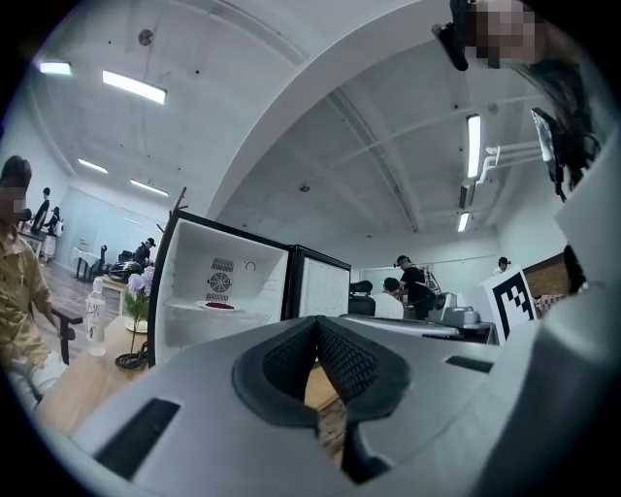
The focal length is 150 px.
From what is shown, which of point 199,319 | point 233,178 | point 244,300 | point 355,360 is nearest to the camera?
point 355,360

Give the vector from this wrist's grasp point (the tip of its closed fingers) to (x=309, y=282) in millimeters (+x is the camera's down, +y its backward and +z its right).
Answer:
(80, -427, -19)

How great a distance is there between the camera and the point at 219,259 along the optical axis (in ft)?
1.785

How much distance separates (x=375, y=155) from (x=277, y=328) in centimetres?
303.0

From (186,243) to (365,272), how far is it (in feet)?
18.791

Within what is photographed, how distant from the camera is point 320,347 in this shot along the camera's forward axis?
0.318 ft

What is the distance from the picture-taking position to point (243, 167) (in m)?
1.260

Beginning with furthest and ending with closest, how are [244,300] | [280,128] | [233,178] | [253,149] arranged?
[233,178], [253,149], [280,128], [244,300]

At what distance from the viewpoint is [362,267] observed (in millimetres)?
5368

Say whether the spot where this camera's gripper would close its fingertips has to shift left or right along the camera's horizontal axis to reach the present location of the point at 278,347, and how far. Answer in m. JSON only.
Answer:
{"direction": "left", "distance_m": 0.025}

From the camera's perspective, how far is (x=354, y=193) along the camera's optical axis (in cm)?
340.6

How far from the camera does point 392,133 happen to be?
1.803 m

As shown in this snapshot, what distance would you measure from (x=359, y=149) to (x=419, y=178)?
63.51 inches

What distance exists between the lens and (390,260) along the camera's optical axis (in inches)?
202.24

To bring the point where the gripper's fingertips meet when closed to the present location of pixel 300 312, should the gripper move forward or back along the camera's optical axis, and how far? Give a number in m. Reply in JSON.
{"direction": "forward", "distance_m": 0.368}

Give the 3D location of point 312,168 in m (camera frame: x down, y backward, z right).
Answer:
(-1.608, -2.761, 0.018)

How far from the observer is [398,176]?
8.875 feet

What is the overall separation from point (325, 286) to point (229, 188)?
1.690 m

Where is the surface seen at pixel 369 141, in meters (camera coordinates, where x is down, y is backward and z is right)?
(-1.746, -2.004, 0.937)

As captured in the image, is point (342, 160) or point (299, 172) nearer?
point (342, 160)

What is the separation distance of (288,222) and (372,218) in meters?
2.710

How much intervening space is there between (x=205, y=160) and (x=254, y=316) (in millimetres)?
3487

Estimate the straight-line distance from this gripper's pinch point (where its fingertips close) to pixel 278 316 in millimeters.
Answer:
426

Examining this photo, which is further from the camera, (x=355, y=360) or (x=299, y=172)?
(x=299, y=172)

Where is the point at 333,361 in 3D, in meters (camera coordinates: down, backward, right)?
(0.076, -0.082, 0.014)

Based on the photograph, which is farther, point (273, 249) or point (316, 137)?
point (316, 137)

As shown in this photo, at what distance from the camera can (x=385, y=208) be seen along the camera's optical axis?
151.83 inches
